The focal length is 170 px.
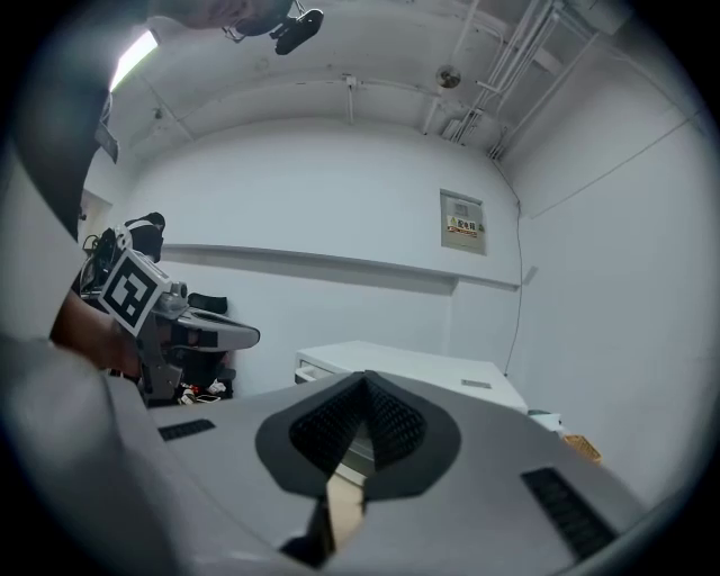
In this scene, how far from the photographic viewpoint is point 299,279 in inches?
50.84

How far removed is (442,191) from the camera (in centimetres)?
132.4

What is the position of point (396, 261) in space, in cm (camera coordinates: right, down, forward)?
(23.9, -18.9, 119.1)

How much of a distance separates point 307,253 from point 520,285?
185.0 cm

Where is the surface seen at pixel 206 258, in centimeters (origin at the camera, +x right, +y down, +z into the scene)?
(-149.2, -28.5, 126.9)

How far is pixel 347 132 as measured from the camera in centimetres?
134.9

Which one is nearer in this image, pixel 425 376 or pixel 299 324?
pixel 425 376

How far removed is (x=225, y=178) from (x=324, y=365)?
2.01 m

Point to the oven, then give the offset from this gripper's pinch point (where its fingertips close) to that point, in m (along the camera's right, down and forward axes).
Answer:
(411, 368), offset (0.103, 0.108, 0.209)

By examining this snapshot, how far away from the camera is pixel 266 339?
122.7 cm

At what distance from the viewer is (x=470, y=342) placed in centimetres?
119.2

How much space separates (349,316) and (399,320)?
391 mm

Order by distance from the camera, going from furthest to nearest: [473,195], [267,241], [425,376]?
[473,195] → [267,241] → [425,376]

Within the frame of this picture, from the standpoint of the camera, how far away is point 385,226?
1.22 metres

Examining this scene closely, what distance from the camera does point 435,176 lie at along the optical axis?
1321mm

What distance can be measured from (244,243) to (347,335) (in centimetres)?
108.3

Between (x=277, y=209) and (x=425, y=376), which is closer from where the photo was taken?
(x=425, y=376)

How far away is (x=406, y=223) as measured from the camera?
1236 mm
